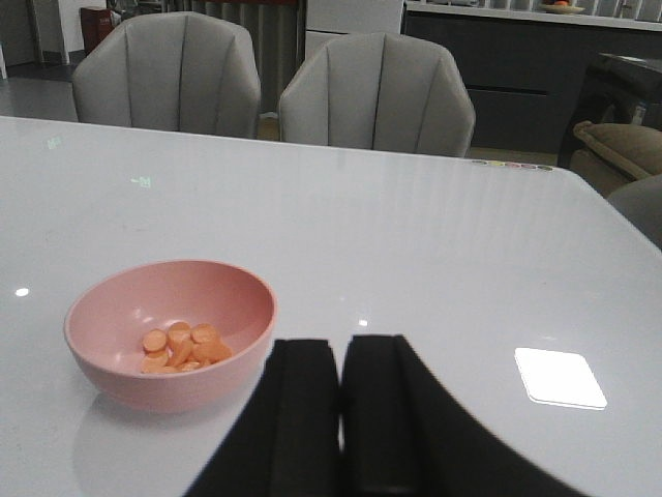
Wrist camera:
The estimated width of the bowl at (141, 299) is 122 millimetres.
